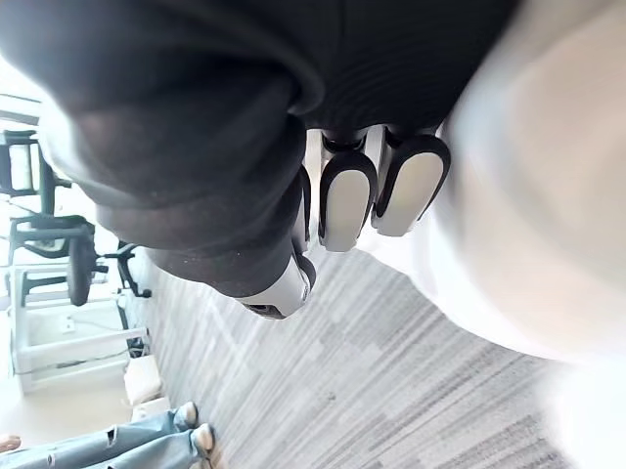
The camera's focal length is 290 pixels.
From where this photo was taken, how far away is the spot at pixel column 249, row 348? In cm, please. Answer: Approximately 99.9 centimetres.
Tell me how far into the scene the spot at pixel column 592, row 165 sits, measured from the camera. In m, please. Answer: Close to 0.066 metres.
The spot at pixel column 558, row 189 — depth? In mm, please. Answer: The depth is 73 millimetres.
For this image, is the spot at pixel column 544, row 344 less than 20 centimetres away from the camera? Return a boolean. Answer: true
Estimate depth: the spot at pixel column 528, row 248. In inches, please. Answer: It's about 3.3 inches away.
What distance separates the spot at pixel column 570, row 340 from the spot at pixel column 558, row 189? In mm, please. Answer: About 58 millimetres.
